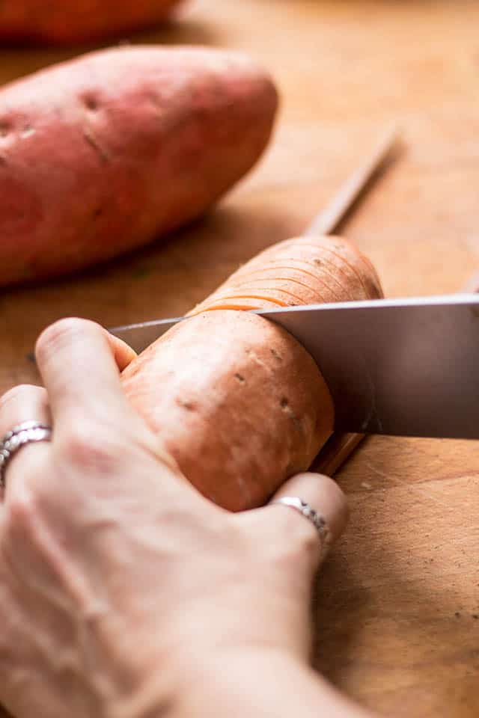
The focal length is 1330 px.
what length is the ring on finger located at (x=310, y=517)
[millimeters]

I make the ring on finger located at (x=310, y=517) about 19 millimeters.

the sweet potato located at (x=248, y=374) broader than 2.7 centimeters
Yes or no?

Yes.

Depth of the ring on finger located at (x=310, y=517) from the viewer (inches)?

That's 16 inches.

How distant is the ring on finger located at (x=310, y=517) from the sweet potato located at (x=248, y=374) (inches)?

That's roughly 2 inches.

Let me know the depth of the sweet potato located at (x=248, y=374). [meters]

The depth is 0.44 meters.

